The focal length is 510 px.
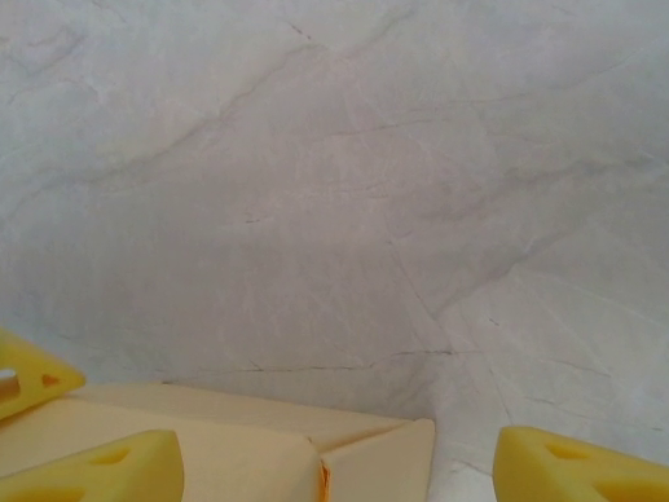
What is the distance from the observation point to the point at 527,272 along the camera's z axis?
21.5 cm

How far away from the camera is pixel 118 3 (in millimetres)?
373

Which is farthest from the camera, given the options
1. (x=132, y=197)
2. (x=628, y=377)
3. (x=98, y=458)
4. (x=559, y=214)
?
(x=132, y=197)

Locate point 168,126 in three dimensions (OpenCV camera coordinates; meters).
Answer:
(-0.105, -0.079, 0.323)

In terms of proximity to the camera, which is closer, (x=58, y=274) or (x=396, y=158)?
(x=396, y=158)

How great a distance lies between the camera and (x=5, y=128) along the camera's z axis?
1.306ft

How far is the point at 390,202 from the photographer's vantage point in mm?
248

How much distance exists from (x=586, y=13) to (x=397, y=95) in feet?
0.30

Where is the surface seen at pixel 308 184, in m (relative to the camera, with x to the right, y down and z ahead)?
(-0.014, -0.035, 0.270)

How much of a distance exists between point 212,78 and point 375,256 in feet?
0.53

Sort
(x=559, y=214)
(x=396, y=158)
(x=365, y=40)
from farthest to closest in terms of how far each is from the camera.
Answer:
(x=365, y=40) → (x=396, y=158) → (x=559, y=214)

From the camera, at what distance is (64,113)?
0.37 meters

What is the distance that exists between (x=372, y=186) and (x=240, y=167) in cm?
8.3

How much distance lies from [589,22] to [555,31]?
1.4cm

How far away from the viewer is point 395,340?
232 mm

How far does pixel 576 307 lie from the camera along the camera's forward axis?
204mm

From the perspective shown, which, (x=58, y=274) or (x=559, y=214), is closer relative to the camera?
(x=559, y=214)

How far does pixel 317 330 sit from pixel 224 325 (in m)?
0.06

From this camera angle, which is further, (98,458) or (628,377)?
(628,377)

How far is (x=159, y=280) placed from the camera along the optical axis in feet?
0.98

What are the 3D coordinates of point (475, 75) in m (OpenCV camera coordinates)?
(0.067, -0.084, 0.244)

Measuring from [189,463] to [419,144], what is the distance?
17.8cm

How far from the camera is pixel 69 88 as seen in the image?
1.231 ft
